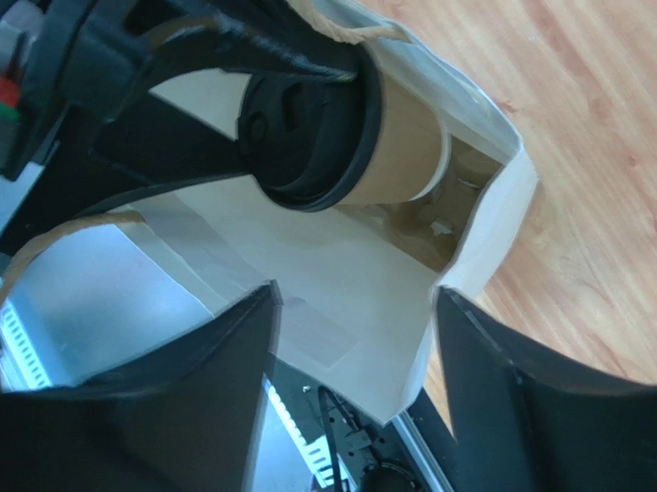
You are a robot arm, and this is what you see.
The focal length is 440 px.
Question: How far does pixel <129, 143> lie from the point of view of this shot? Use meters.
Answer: 0.193 m

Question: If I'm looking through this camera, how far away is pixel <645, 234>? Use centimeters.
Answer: 34.1 cm

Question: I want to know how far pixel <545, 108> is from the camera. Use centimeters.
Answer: 36.3 cm

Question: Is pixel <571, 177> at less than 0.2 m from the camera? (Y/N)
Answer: N

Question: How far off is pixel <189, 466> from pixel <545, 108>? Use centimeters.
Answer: 38.8 cm

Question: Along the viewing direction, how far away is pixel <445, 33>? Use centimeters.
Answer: 39.2 cm

